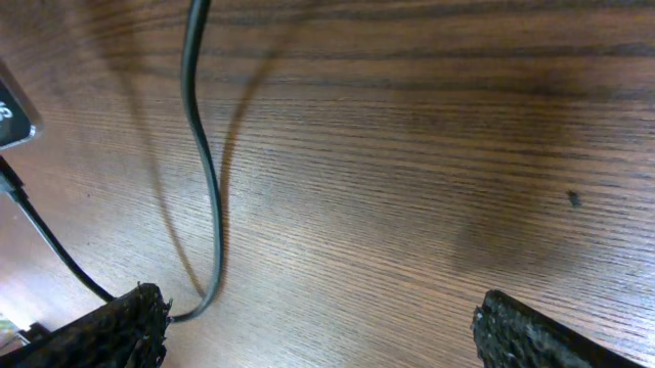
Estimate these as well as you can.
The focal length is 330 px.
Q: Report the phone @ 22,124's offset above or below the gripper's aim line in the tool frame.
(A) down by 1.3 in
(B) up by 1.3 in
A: (B)
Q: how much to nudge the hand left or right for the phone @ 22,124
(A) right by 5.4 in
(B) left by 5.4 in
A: (B)
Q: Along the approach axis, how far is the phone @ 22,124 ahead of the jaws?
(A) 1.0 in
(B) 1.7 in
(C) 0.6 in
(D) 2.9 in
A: (D)
